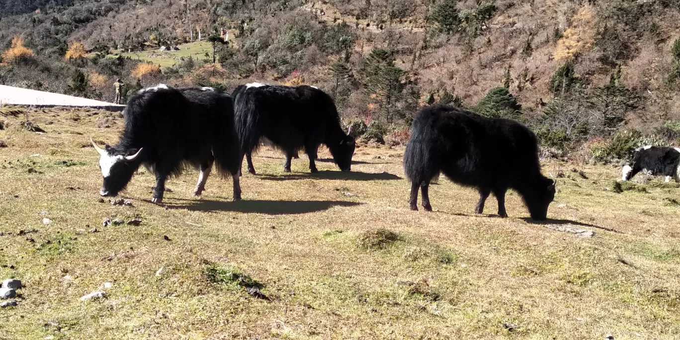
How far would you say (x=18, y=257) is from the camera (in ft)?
15.5

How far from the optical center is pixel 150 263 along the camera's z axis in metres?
4.68

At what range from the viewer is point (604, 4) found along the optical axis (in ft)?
132

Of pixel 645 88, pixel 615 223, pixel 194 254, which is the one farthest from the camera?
pixel 645 88

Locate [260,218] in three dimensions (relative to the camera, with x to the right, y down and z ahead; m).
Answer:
(-1.14, 0.70, 7.68)

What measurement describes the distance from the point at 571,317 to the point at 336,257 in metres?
2.37

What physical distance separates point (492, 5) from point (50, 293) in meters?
49.8

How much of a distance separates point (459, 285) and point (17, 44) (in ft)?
228

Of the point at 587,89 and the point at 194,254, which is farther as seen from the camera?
the point at 587,89

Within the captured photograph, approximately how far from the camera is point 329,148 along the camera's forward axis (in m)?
14.5

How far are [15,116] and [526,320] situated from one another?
18985 mm

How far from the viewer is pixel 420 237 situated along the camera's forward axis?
675 centimetres

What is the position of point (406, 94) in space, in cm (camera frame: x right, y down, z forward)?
(504, -567, 4059)

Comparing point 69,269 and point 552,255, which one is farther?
point 552,255

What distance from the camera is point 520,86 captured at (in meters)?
37.8

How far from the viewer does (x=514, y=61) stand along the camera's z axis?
40719 millimetres

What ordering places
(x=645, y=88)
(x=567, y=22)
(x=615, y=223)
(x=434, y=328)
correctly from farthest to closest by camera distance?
(x=567, y=22) → (x=645, y=88) → (x=615, y=223) → (x=434, y=328)

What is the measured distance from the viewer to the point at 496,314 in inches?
183

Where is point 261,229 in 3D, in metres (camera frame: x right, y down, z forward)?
(-1.00, 0.76, 6.88)

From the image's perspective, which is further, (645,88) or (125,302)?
(645,88)

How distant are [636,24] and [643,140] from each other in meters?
23.6

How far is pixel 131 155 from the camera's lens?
7.91m

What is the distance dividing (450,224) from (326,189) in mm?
3865
